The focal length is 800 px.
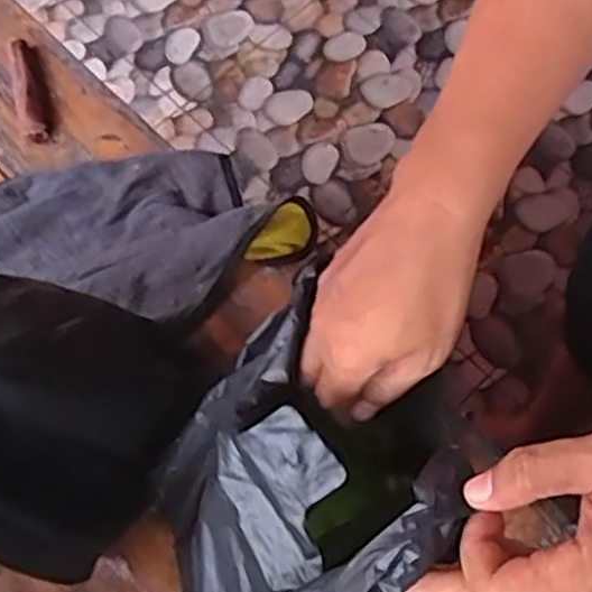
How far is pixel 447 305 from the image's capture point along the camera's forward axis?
0.404 metres

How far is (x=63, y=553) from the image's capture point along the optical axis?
53.8cm

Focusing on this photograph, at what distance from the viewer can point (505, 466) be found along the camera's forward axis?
0.321 metres

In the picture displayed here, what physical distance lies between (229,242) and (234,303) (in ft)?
0.164

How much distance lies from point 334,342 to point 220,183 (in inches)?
12.53

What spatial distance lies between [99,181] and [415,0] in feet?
3.941

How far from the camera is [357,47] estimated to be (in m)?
1.680

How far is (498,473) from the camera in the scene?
32.5 centimetres

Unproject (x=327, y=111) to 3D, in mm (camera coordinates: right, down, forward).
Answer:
(71, -367, 1614)

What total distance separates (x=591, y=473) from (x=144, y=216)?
47.7cm

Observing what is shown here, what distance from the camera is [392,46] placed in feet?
5.482

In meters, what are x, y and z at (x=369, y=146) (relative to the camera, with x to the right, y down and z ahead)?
(0.149, -0.291, 1.565)

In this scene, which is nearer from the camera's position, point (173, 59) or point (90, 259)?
point (90, 259)

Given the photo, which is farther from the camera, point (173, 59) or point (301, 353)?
point (173, 59)

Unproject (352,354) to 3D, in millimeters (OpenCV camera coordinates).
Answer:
(30, 30, 408)

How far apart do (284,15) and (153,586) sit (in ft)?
4.573

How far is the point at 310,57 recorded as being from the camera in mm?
1680

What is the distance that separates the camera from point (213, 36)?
1739mm

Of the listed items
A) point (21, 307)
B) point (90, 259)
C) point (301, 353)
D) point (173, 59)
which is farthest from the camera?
point (173, 59)

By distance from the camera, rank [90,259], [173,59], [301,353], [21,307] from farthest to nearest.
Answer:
[173,59] > [90,259] > [21,307] > [301,353]

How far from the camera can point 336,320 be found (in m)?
0.417

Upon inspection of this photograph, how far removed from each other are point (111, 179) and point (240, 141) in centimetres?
93.3

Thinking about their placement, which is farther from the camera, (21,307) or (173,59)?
(173,59)
